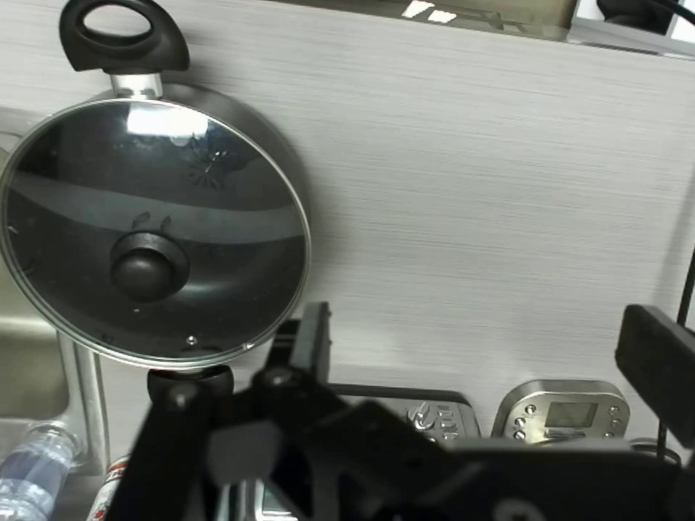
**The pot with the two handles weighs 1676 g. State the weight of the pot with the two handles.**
The pot weighs 1676 g.

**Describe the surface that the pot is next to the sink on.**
It is a light grey countertop with a fine streaked pattern.

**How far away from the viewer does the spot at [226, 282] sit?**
444 mm

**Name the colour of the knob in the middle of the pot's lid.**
The knob is black.

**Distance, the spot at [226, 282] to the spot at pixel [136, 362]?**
124 mm

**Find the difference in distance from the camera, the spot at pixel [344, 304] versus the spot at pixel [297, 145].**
92 mm

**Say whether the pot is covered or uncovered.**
The pot is covered.

